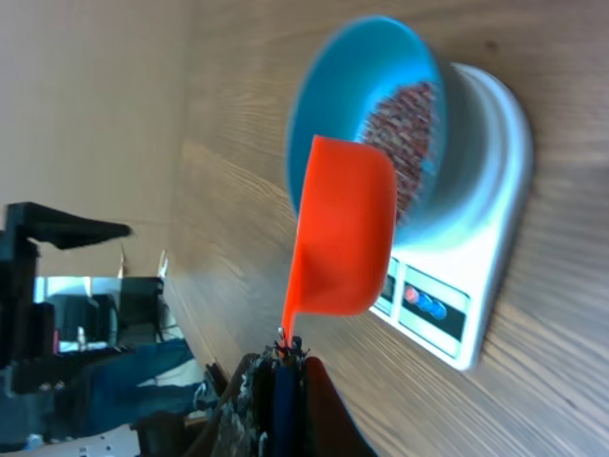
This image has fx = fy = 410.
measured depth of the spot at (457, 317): 30.8 cm
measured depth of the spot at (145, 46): 88.0 cm
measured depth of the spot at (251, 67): 67.7 cm
